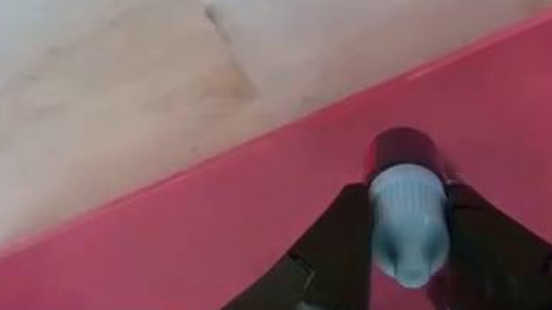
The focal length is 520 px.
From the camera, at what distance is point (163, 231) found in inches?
7.65

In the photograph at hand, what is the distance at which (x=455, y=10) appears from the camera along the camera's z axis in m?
0.167

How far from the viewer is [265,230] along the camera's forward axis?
0.625ft

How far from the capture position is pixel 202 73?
0.593 ft

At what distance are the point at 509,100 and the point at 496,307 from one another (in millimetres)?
118

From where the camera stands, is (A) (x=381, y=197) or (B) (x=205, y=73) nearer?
(A) (x=381, y=197)

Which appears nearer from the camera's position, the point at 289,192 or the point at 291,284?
the point at 291,284

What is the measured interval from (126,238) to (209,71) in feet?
0.215

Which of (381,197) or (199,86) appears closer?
(381,197)

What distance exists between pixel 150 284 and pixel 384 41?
11.9cm

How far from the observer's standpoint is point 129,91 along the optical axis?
0.185 meters

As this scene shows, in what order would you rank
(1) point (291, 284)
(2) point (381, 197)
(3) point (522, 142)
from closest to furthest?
(1) point (291, 284)
(2) point (381, 197)
(3) point (522, 142)

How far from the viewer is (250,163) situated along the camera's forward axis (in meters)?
0.186

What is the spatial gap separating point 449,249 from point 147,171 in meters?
0.123

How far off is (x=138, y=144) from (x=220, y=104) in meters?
0.031

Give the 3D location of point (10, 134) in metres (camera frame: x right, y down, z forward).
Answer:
(-0.087, -0.007, 0.192)

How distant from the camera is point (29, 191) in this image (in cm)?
19.6

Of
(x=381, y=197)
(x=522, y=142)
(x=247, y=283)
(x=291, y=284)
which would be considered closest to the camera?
(x=291, y=284)

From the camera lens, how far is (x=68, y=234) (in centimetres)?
19.8

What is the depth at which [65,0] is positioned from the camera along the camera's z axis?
18.0cm

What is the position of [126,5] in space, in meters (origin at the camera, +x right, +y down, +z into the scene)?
(-0.048, -0.049, 0.178)

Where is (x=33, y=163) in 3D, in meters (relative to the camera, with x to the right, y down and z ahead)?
(-0.081, 0.003, 0.194)
